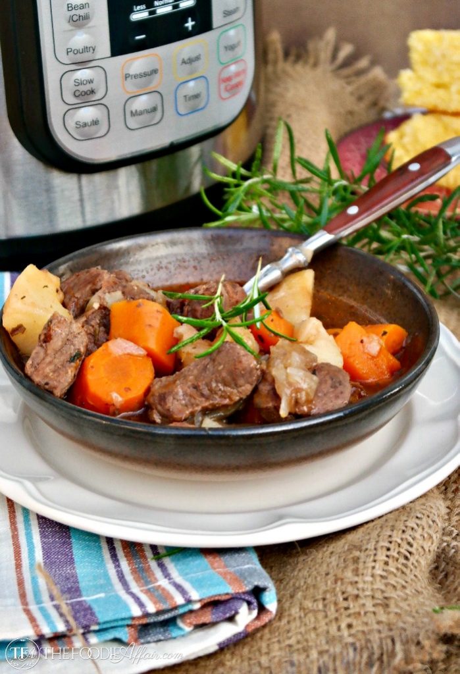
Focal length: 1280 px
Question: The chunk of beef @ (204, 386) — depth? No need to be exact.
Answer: Roughly 49 cm.

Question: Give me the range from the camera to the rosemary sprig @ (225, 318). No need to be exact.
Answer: I'd say 52 cm.

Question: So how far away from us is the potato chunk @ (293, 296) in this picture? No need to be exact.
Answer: 57 cm from the camera.

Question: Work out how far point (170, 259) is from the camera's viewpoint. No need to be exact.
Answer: Estimated at 60 cm.

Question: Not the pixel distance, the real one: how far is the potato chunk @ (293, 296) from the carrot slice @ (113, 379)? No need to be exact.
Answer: I'd say 11 cm.

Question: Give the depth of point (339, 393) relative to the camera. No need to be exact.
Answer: Maybe 48 cm.

